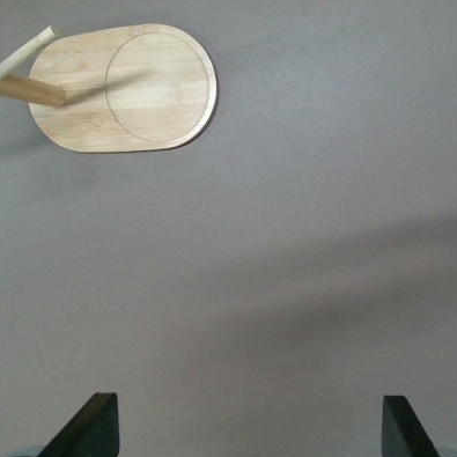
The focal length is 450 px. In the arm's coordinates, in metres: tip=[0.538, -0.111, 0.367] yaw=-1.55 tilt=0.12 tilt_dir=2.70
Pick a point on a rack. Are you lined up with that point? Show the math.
Rack: pixel (126, 90)
Going straight down, the gripper lands at: (288, 224)
Gap right in the picture ≈ -0.182 m
Gap up in the picture ≈ 0.156 m
Picture right, in the arm's axes = (cos(yaw), sin(yaw)) = (cos(-1.55), sin(-1.55)) = (0.021, -1.000)
Picture up, in the arm's axes = (-sin(yaw), cos(yaw)) = (1.000, 0.021)
Move = gap right · picture right + gap up · picture up = -0.182 · (0.021, -1.000) + 0.156 · (1.000, 0.021) = (0.152, 0.185) m
Target = tip + move = (0.538, -0.111) + (0.152, 0.185) = (0.690, 0.074) m
Length of the move = √(0.152² + 0.185²) = 0.239 m
Lined up (within 0.02 m)? 0.239 ≥ 0.02, so no
